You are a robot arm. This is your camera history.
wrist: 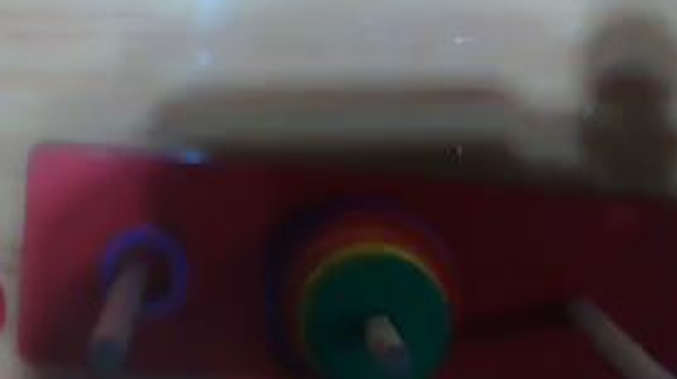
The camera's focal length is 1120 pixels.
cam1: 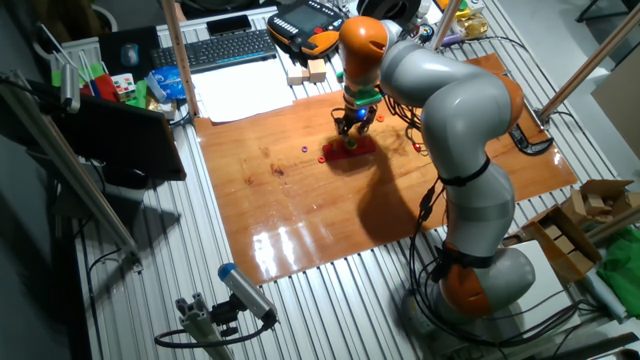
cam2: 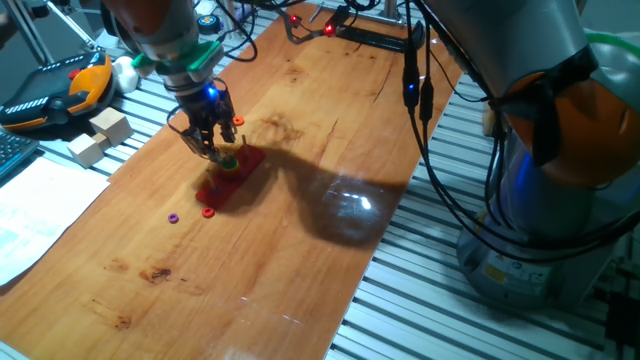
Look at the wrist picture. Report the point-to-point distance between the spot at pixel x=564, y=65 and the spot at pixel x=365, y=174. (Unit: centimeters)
about 6 cm

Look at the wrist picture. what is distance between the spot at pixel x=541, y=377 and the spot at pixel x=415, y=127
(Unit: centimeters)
about 8 cm

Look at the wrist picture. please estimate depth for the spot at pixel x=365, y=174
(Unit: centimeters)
about 30 cm

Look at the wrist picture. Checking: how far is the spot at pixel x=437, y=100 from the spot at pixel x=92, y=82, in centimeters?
about 9 cm

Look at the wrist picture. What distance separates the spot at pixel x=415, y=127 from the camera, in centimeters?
about 30 cm

